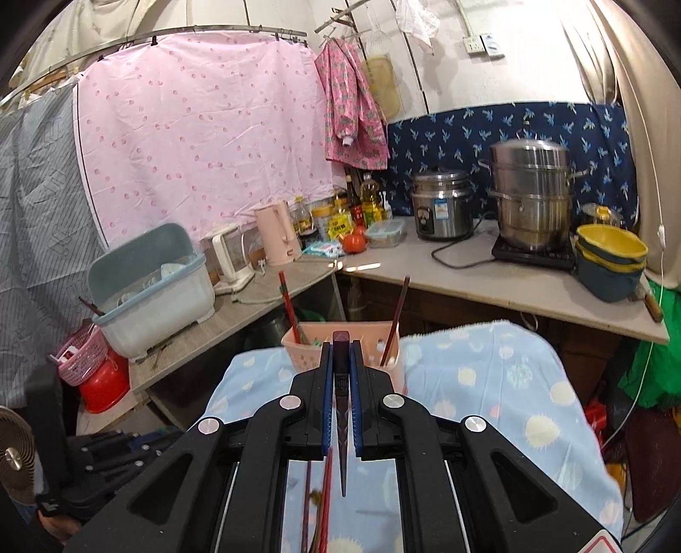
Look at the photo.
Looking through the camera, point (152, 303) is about 589 millimeters away.
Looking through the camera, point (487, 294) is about 599 millimeters away.
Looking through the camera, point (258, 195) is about 1051 millimeters away.
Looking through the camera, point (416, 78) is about 983 millimeters away.
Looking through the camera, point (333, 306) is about 1050 millimeters away.
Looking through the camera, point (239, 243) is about 915 millimeters away.
